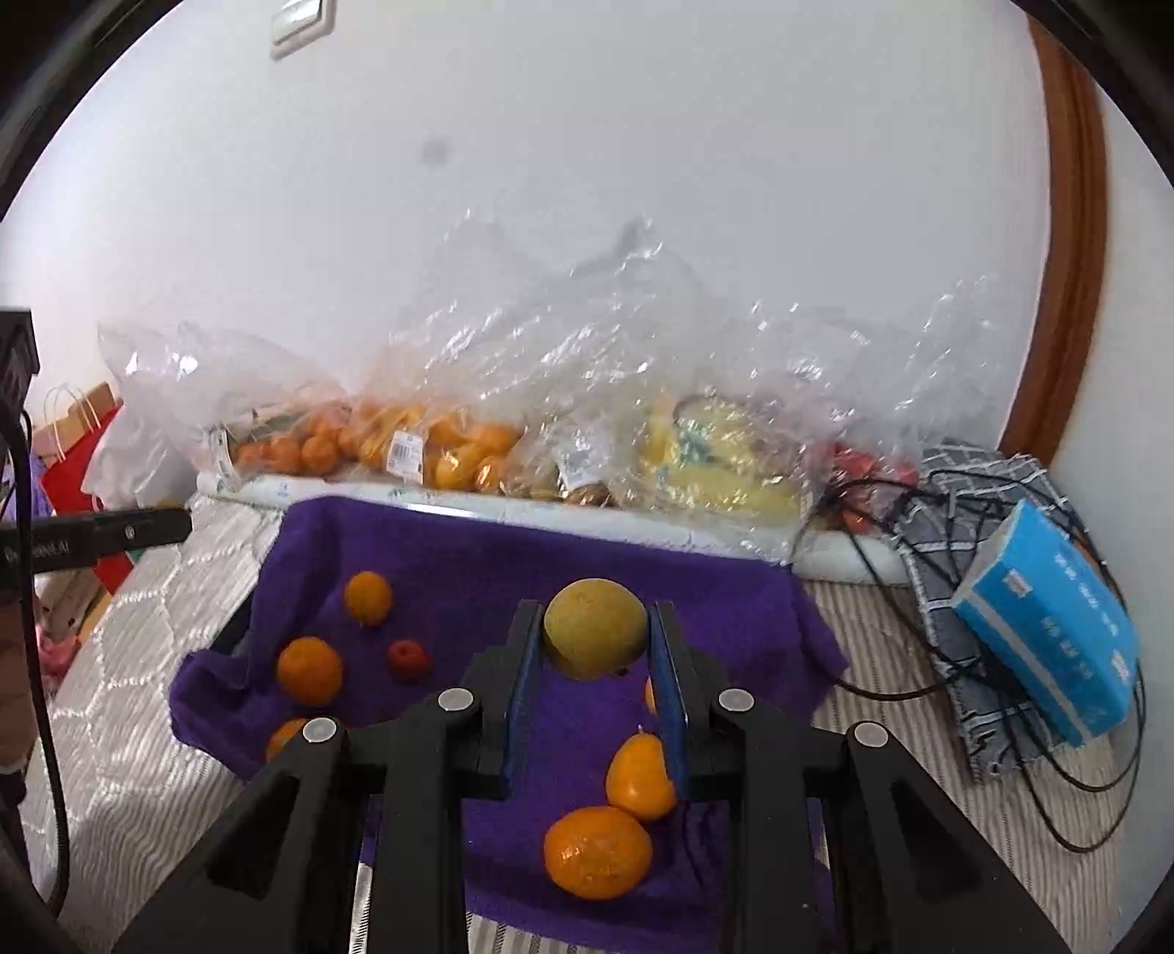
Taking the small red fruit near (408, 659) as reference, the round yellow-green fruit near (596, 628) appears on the right side in the photo.
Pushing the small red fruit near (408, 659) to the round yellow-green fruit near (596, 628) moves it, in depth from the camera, closer
